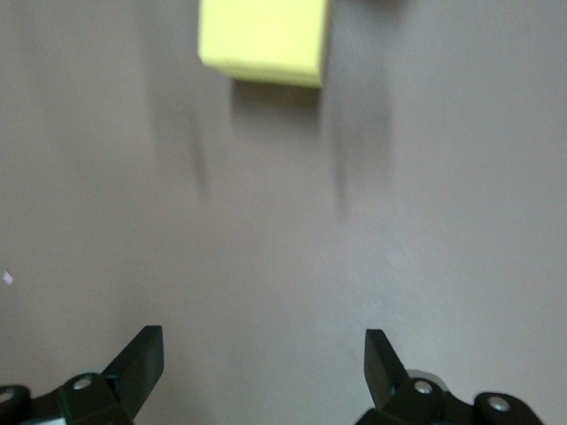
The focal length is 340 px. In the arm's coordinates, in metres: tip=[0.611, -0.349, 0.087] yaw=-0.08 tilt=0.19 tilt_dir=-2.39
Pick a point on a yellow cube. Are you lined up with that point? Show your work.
Yellow cube: pixel (263, 40)
Going straight down, the gripper lands at: (288, 271)
Gap right in the picture: about -0.001 m
Gap up in the picture: about 0.142 m
Picture right, in the arm's axes = (cos(yaw), sin(yaw)) = (cos(-0.08), sin(-0.08)) = (0.997, -0.080)
Picture up, in the arm's axes = (-sin(yaw), cos(yaw)) = (0.080, 0.997)
Move = gap right * picture right + gap up * picture up = -0.001 * (0.997, -0.080) + 0.142 * (0.080, 0.997) = (0.010, 0.142) m
New position = tip + move = (0.611, -0.349) + (0.010, 0.142) = (0.621, -0.207) m
Length of the move = sqrt(0.010^2 + 0.142^2) = 0.142 m
Lined up (within 0.02 m)? 0.142 >= 0.02, so no
